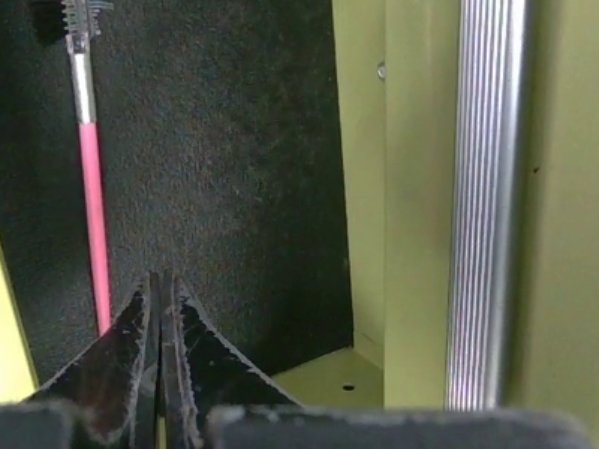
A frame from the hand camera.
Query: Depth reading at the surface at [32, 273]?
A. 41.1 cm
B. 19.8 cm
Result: B. 19.8 cm
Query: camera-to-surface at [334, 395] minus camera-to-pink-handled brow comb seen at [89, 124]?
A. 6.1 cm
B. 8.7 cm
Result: A. 6.1 cm
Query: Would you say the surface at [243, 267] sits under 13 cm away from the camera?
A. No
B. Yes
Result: A. No
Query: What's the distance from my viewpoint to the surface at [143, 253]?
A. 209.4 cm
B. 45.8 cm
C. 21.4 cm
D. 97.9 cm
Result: C. 21.4 cm
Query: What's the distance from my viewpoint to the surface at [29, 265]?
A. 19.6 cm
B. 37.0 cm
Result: A. 19.6 cm
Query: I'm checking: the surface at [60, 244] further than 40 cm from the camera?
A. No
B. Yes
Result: A. No
